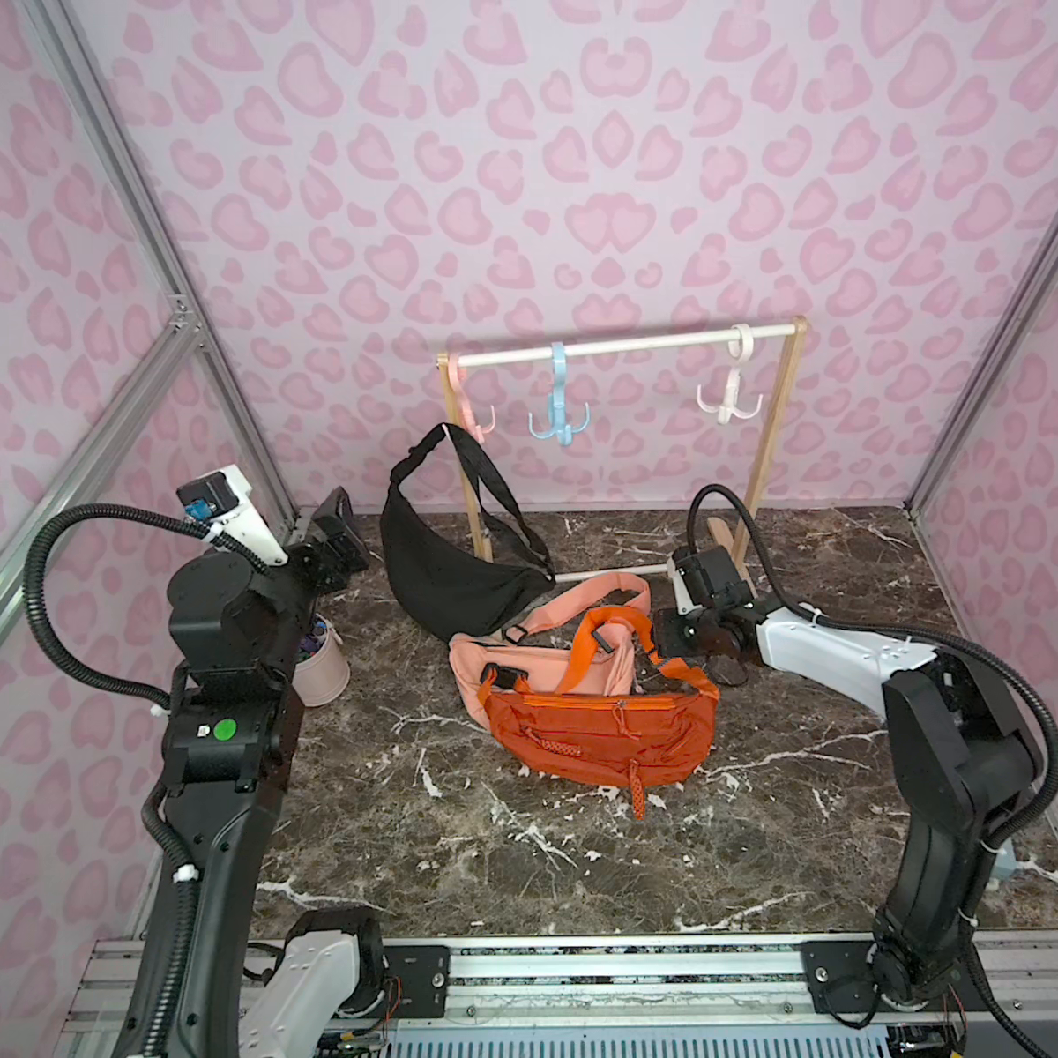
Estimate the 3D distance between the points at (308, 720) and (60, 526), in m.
0.609
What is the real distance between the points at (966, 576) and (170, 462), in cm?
128.4
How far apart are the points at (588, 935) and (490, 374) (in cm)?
81.1
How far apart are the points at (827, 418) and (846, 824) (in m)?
0.648
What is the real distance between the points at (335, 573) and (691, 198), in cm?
67.5
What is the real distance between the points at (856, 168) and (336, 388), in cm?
81.1
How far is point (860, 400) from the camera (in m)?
1.098
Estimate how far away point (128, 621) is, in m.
0.848
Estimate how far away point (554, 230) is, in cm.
90.1
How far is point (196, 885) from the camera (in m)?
0.415
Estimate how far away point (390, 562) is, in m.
1.058
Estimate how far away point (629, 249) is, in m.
0.917
